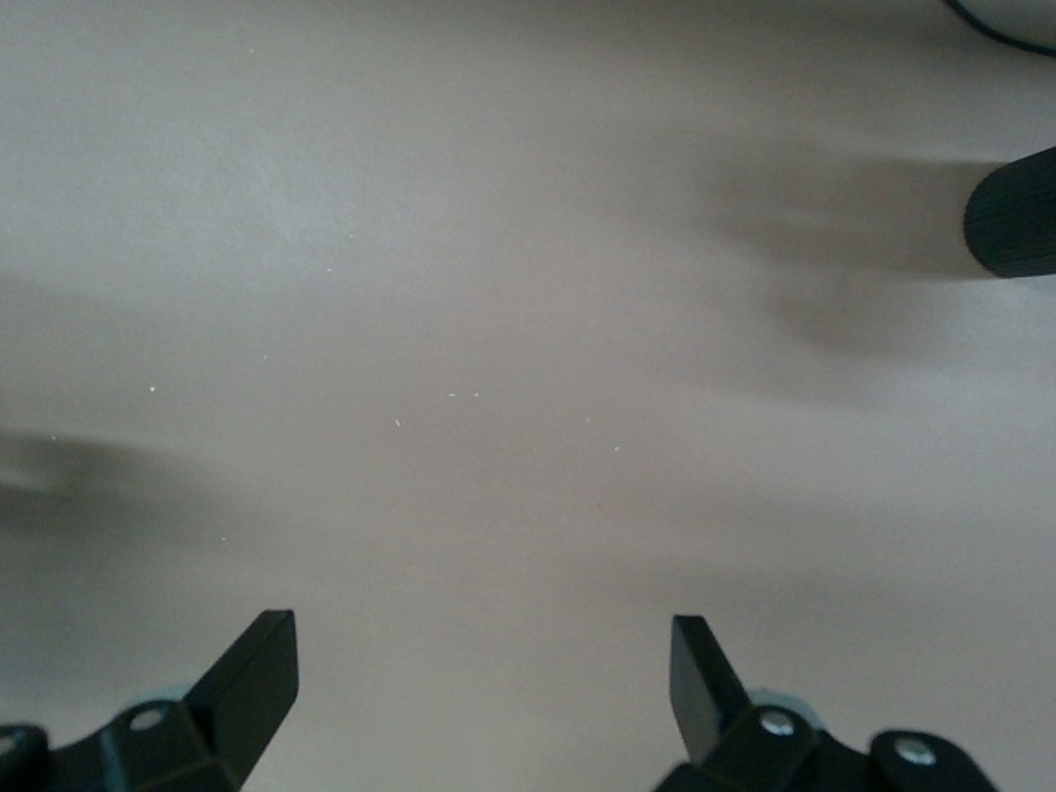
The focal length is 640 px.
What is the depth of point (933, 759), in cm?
9.3
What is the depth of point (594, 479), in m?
0.566
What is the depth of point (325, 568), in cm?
58.0
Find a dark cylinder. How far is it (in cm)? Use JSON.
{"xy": [1010, 215], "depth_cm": 47.4}
